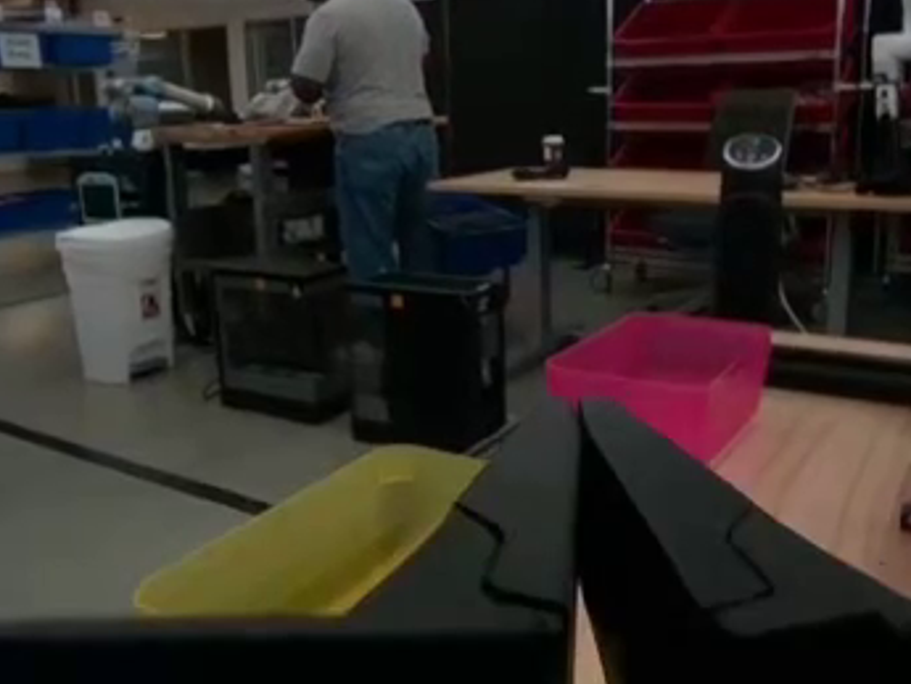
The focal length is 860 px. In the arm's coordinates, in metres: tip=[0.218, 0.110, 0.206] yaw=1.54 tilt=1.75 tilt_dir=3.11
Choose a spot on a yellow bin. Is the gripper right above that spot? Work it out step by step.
Yellow bin: at (302, 545)
Going straight down, the gripper lands: below the picture
Error right in the picture: about -0.112 m
Error up in the picture: about 0.292 m
Picture right, in the arm's axes = (cos(yaw), sin(yaw)) = (cos(1.54), sin(1.54)) = (0.031, 1.000)
Picture up, in the arm's axes = (-sin(yaw), cos(yaw)) = (-1.000, 0.031)
Move = error right * picture right + error up * picture up = -0.112 * (0.031, 1.000) + 0.292 * (-1.000, 0.031) = (-0.295, -0.103) m
New position = tip + move = (0.218, 0.110) + (-0.295, -0.103) = (-0.077, 0.007) m
Distance to move = sqrt((-0.295)^2 + (-0.103)^2) = 0.312 m
Lined up (within 0.02 m)? 0.312 >= 0.02, so no
